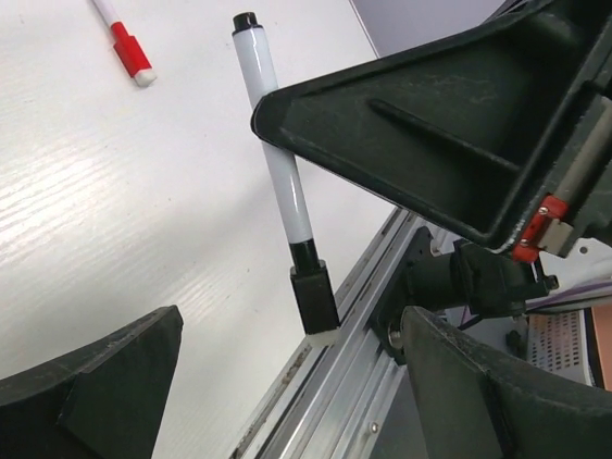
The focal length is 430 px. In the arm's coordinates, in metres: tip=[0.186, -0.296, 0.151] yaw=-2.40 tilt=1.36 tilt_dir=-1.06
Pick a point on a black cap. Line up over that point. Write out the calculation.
Black cap: at (245, 21)
Spot straight below the gripper: (290, 313)
Error right in the image ≈ -0.047 m
Error up in the image ≈ 0.077 m
Image right, in the arm's axes = (cos(yaw), sin(yaw)) = (cos(-2.40), sin(-2.40)) = (-0.737, -0.675)
Image up, in the arm's axes = (-sin(yaw), cos(yaw)) = (0.675, -0.737)
Move = error right · image right + error up · image up = -0.047 · (-0.737, -0.675) + 0.077 · (0.675, -0.737) = (0.087, -0.025) m
New position = tip + move = (0.186, -0.296) + (0.087, -0.025) = (0.273, -0.321) m
Distance to move = √(0.087² + (-0.025)²) = 0.091 m
Already lined up (within 0.02 m)? 0.091 ≥ 0.02, so no
